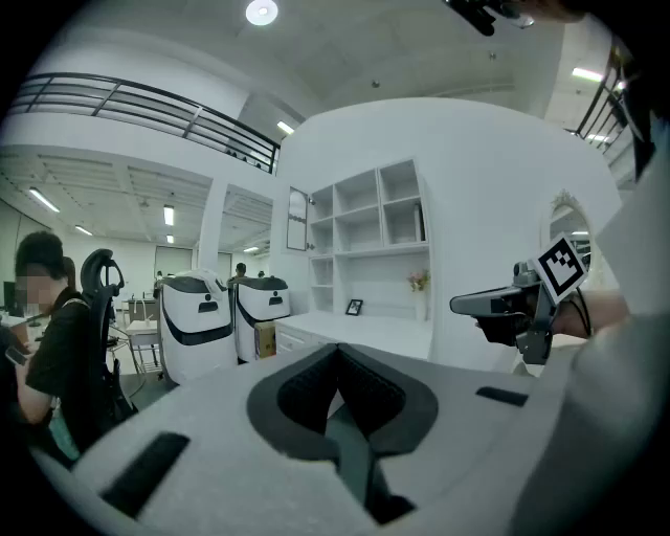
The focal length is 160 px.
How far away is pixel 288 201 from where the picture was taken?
1.247 m

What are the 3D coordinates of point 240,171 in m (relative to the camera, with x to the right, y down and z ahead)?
(-1.378, -1.397, 1.881)

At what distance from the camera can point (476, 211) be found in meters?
0.845

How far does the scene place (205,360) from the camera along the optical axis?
939 mm

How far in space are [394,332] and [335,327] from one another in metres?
0.366

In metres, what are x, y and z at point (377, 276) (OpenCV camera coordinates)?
(0.352, 0.081, 1.293)

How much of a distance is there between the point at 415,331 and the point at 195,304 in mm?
1498

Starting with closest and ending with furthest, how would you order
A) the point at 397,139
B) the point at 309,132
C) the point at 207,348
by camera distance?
the point at 207,348 < the point at 397,139 < the point at 309,132

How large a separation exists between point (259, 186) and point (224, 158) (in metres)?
0.660

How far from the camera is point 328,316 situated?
1.266m

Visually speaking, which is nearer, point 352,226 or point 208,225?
point 352,226

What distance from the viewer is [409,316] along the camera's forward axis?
1106 mm

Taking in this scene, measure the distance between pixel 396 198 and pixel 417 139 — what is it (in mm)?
626

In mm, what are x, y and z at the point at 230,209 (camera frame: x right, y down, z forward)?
(-2193, -1207, 2860)

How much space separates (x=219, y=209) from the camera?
1.712 metres

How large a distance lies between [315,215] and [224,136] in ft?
7.363

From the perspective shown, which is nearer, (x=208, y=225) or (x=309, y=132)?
(x=208, y=225)

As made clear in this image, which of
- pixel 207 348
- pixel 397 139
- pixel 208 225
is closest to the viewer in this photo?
pixel 207 348

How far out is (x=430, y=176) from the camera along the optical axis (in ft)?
3.397

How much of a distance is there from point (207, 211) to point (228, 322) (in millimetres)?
1412

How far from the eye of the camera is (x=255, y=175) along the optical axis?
209.4 cm

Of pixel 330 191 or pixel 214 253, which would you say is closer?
pixel 330 191

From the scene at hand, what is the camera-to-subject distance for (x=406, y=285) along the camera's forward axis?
3.748 ft
